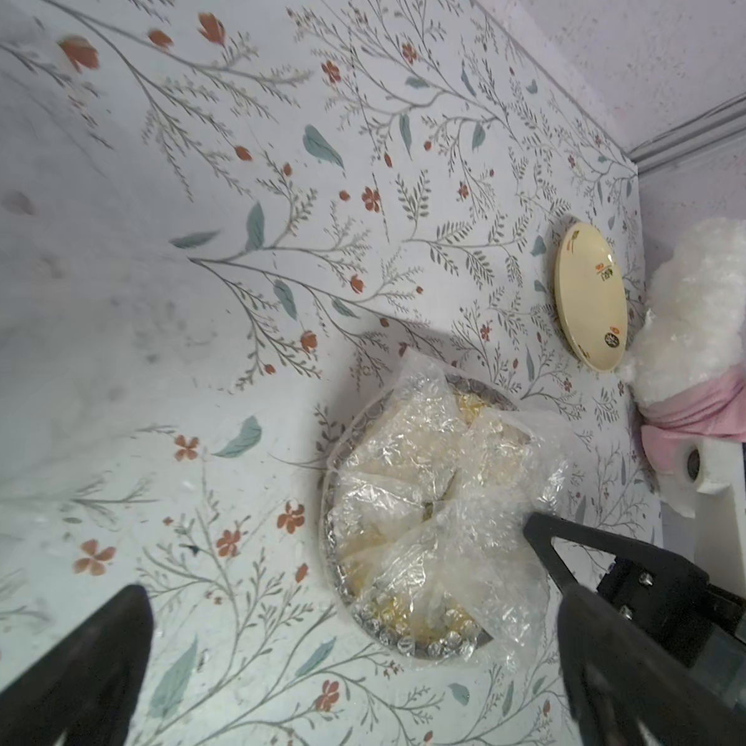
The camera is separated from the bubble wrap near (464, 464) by 10 in.
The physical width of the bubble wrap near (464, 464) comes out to 5 in.
